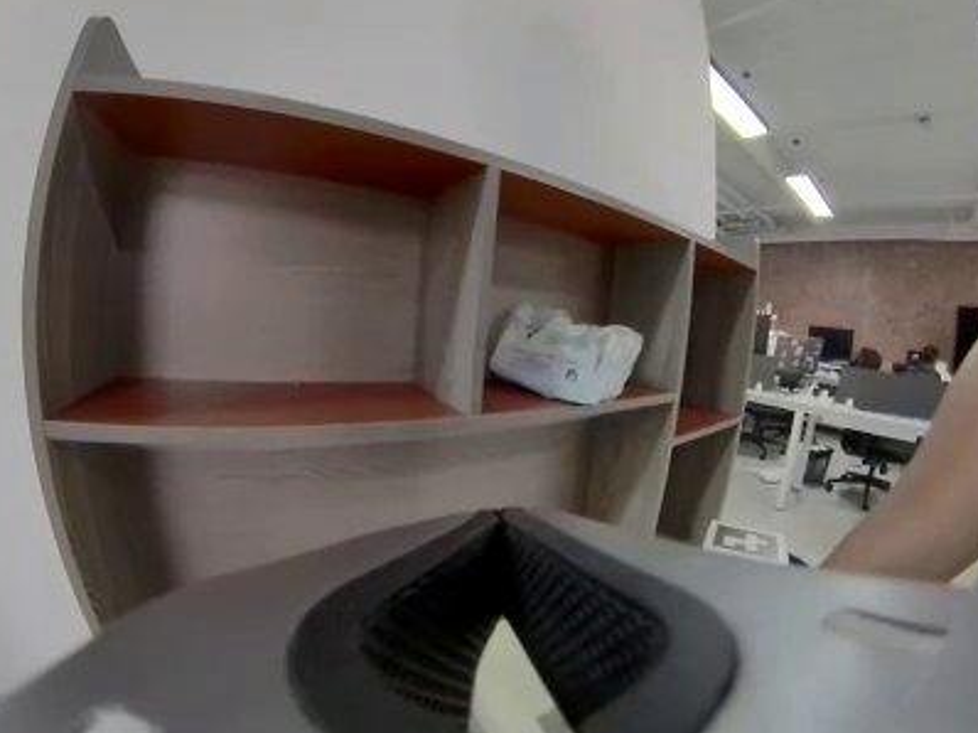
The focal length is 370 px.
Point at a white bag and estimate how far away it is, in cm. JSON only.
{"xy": [561, 360], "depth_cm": 37.2}
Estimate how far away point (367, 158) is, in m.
0.27
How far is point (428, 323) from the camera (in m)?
0.36
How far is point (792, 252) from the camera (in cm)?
414.9
